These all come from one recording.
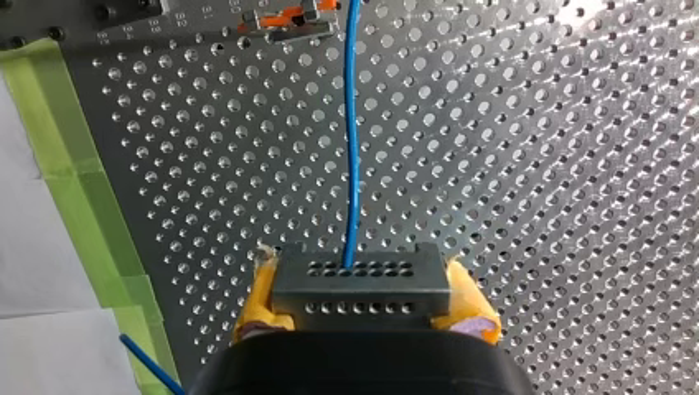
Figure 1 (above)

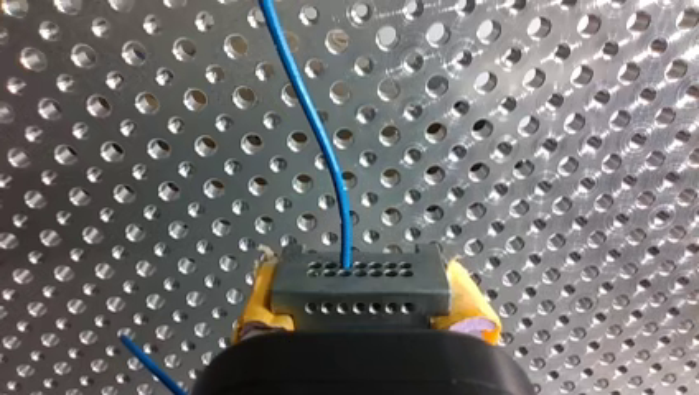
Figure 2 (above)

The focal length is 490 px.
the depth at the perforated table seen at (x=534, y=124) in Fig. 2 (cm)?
21.8 cm

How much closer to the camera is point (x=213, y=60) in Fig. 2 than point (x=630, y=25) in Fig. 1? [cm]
14.0 cm

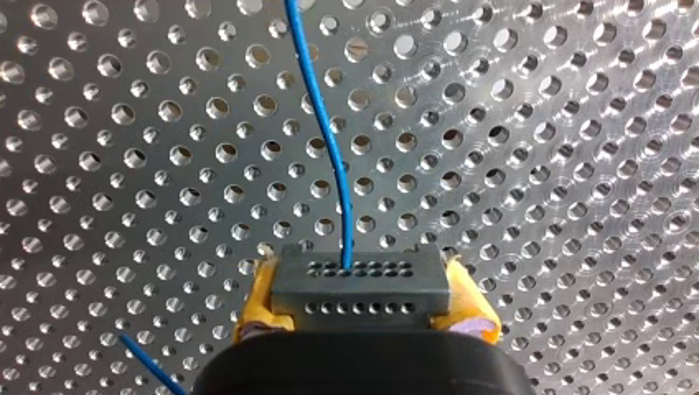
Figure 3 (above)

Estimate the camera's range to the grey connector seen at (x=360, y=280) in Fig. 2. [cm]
11.5 cm

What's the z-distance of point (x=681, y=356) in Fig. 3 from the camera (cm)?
28.1 cm

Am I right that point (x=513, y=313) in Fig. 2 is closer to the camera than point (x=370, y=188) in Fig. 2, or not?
no

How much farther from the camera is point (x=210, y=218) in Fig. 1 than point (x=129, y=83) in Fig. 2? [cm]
19.8 cm

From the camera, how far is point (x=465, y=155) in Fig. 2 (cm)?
22.1 cm

